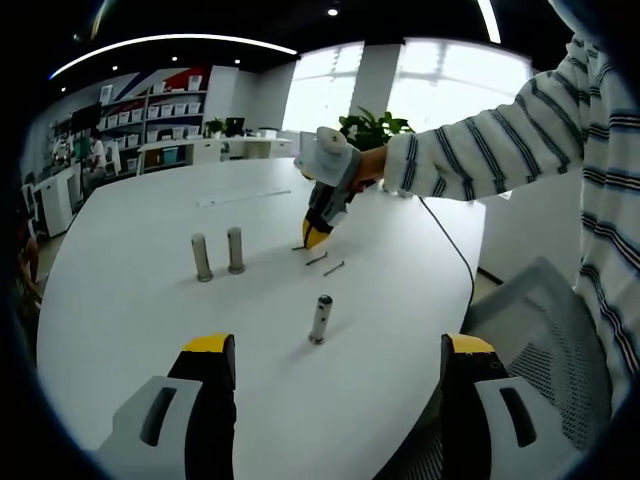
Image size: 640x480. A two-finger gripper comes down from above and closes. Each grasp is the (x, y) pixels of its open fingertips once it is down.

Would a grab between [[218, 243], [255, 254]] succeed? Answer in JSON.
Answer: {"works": true}

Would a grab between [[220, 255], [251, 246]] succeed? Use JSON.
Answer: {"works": true}

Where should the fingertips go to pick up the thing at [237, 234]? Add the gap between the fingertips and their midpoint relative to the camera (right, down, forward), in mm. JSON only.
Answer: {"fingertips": [[223, 254], [245, 244]], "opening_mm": 41, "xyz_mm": [-138, 6, 274]}

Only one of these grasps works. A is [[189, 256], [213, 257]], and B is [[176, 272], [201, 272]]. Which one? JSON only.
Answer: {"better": "A", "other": "misses"}

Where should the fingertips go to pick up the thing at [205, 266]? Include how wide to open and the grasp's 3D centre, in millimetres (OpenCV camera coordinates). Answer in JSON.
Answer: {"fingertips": [[187, 259], [214, 254]], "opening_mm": 40, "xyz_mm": [-176, 15, 241]}

